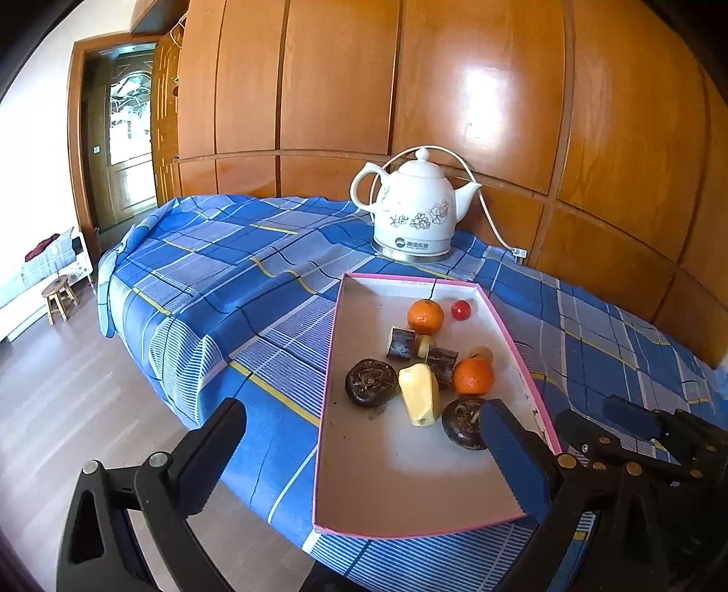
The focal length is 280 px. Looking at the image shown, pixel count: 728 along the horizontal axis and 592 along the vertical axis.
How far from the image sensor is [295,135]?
674mm

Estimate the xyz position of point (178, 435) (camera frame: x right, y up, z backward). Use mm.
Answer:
(-588, -379, -699)

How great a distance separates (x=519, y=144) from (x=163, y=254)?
77.7cm

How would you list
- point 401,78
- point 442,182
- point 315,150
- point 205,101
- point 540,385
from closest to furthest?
1. point 540,385
2. point 442,182
3. point 401,78
4. point 315,150
5. point 205,101

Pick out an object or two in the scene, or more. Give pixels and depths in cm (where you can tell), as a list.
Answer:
- small stool (56, 296)
- white flowered kettle (417, 210): 42.0 cm
- pink-rimmed white tray (401, 478): 17.8 cm
- small red fruit (460, 310): 32.7 cm

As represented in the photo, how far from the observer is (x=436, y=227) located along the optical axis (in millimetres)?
435

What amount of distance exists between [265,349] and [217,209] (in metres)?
0.611

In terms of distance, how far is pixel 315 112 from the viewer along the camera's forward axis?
605 millimetres

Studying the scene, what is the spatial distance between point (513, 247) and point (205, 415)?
589 mm

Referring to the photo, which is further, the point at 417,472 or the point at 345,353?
the point at 345,353

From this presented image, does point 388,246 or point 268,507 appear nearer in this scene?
point 268,507

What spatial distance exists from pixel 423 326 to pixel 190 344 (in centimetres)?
26.1

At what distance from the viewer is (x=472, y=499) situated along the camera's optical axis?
16.1 cm

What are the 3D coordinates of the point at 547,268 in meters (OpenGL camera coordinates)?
(0.419, 0.111, -0.525)

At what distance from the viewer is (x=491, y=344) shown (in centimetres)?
30.0

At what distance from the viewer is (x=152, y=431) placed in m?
0.685

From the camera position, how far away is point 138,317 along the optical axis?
32.8cm

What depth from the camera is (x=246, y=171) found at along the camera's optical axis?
83.3cm
